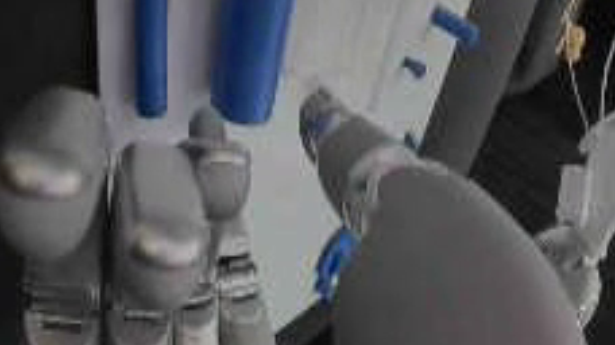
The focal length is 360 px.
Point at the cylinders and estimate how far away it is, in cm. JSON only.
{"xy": [252, 39], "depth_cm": 15.1}
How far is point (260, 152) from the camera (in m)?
0.232
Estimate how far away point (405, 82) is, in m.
0.327
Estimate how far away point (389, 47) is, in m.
0.277
